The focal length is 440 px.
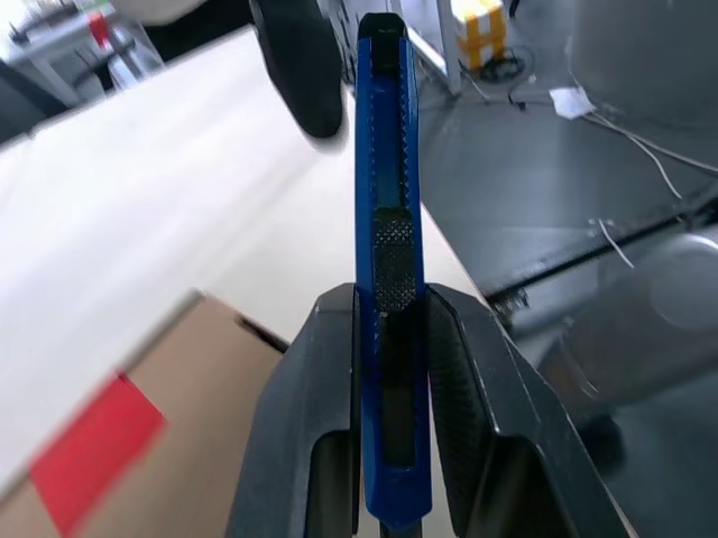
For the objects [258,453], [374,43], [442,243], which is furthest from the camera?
[442,243]

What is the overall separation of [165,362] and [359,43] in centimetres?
13.9

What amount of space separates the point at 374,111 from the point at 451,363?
0.069m

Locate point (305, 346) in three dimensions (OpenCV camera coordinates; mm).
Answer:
(-9, 13, 72)

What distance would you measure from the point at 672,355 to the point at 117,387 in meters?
0.379

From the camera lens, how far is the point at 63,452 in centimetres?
16.8

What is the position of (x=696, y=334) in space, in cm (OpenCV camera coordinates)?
(24.4, 4.7, 31.4)

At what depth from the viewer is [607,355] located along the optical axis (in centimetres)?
39.4

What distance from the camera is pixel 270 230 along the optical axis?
31.0 cm

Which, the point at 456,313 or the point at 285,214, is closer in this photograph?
the point at 456,313

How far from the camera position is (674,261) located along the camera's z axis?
0.319 m

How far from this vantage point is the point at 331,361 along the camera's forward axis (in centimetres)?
6.8

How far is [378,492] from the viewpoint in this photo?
0.091m

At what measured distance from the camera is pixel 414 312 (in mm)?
93

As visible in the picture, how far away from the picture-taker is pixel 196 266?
31.6 centimetres

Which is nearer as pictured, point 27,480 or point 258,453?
point 258,453

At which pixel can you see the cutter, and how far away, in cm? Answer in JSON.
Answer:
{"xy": [387, 214], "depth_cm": 10.1}

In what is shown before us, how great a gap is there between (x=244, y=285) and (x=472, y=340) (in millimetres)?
233
